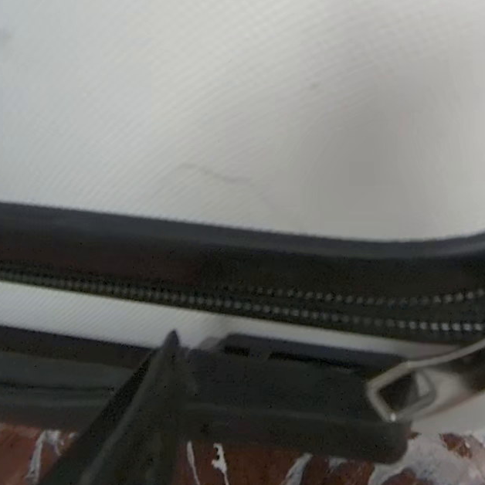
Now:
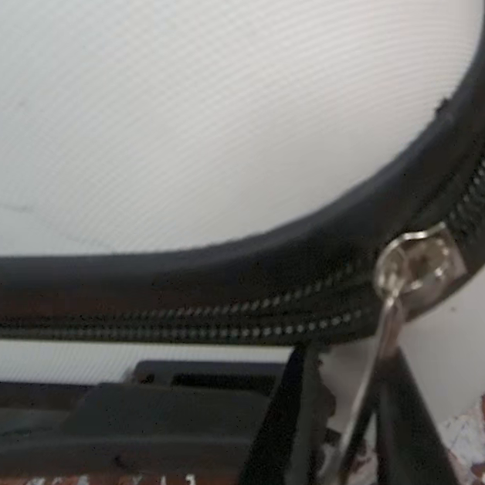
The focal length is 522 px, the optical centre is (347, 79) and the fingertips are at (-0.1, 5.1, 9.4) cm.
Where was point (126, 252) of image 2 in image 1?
[318, 236]
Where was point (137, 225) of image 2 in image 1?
[345, 212]
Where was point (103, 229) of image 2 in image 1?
[310, 211]
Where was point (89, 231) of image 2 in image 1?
[297, 210]
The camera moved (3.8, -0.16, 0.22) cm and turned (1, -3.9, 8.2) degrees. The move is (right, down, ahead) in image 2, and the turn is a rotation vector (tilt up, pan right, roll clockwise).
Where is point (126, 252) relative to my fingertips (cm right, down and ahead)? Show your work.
Same point in image 1: (318, 236)
Lens distortion: small
Corrected for the turn = (318, 236) rotated by (-1, 3.9, -8.2) degrees = (377, 246)
Shift in x = 377 − 126 = 251 px
Pixels from centre = 377 − 347 = 30 px
Depth = (focal length × move right − pixels from centre × move ahead) / shift = (522 × 3.8 − 30 × 0.22) / 251 = (1983.6 − 6.6) / 251 = 1977 / 251 = 7.9 cm
Right of the camera ≈ -3.3 cm
Down from the camera ≈ 2.4 cm
From the fingertips = (right, down, depth) − fingertips = (-3.3, 2.4, 7.9) − (-0.1, 5.1, 9.4) = (-3.2, -2.7, -1.5) cm
Is that point where the fingertips would close? no
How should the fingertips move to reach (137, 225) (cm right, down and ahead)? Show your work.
Same point in image 1: (345, 212)
Lens distortion: small
Corrected for the turn = (345, 212) rotated by (-1, 3.9, -8.2) degrees = (400, 219)
Shift in x = 400 − 137 = 263 px
Pixels from centre = 400 − 347 = 53 px
Depth = (focal length × move right − pixels from centre × move ahead) / shift = (522 × 3.8 − 53 × 0.22) / 263 = (1983.6 − 11.66) / 263 = 1971.94 / 263 = 7.5 cm
Right of the camera = (x − centre x) × depth / focal length = (137 − 347) × 7.5 / 522 = -3.0 cm
Down from the camera = (y − centre y) × depth / focal length = (225 − 79) × 7.5 / 522 = 2.1 cm
From the fingertips = (right, down, depth) − fingertips = (-3.0, 2.1, 7.5) − (-0.1, 5.1, 9.4) = (-2.9, -3.0, -1.9) cm
Is that point where the fingertips would close? no
